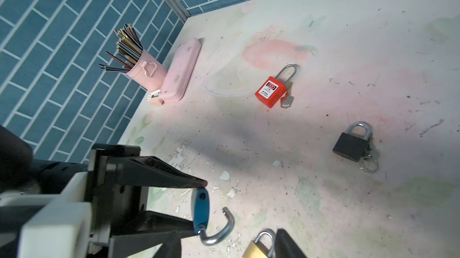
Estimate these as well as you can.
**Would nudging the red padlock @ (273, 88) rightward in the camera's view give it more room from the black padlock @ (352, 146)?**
no

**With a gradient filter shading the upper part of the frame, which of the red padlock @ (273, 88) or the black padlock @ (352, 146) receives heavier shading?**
the red padlock

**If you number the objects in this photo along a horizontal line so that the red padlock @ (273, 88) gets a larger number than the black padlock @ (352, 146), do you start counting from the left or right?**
right

